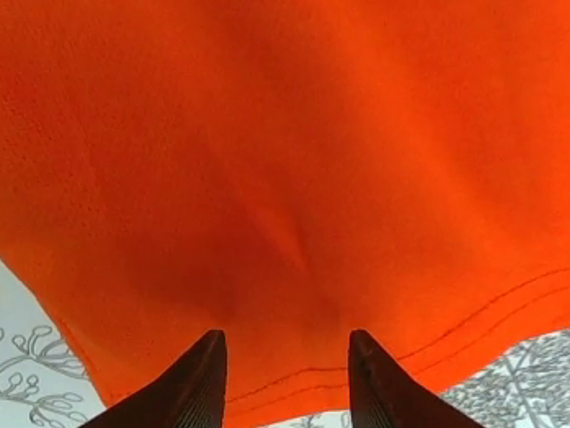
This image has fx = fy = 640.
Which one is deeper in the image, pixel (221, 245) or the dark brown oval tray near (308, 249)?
not in the image
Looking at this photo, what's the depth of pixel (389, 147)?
14.3 cm
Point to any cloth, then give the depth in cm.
(306, 59), 13.1 cm
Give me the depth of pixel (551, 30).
13.1 cm
